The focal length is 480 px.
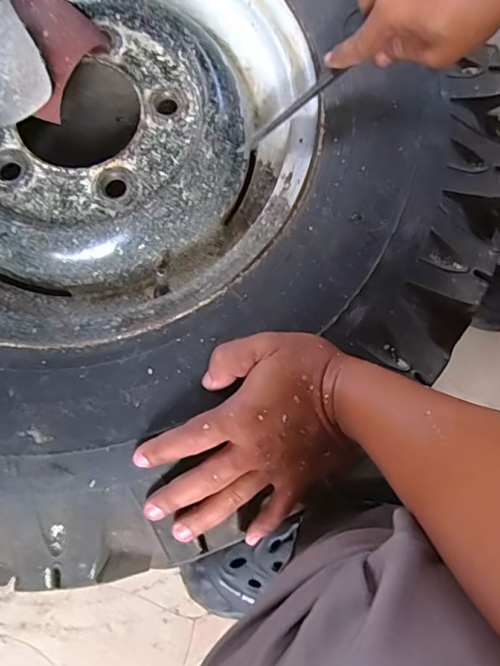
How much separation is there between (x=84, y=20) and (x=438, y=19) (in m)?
0.338

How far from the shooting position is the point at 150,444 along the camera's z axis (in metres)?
0.326

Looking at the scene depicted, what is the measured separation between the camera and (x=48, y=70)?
0.413 m

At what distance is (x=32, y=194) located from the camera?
0.429 meters

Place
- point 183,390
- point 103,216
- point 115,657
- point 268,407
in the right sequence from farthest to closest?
point 115,657
point 103,216
point 183,390
point 268,407

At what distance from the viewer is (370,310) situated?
361mm

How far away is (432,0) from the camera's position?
0.921 feet

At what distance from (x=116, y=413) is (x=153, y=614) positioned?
28.8 centimetres

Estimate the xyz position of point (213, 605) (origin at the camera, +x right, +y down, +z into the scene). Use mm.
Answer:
(-35, 260, 473)

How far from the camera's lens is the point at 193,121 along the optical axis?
445 millimetres

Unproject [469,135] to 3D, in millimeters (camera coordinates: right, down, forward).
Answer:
(189, -170, 400)

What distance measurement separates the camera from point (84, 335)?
1.263ft

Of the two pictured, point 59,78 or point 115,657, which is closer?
point 59,78

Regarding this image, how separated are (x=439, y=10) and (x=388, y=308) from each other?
0.197 meters

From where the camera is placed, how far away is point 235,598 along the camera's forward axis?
47.0cm

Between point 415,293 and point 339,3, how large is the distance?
10.89 inches

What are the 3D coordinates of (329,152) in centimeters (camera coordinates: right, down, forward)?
(6.9, -15.6, 40.6)

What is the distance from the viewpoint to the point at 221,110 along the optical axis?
17.04 inches

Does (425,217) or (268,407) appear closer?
(268,407)

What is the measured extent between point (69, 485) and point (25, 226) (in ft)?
0.715

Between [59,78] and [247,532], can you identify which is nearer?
[247,532]

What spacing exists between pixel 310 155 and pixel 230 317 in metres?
0.167

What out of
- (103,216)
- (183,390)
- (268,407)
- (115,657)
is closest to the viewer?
(268,407)
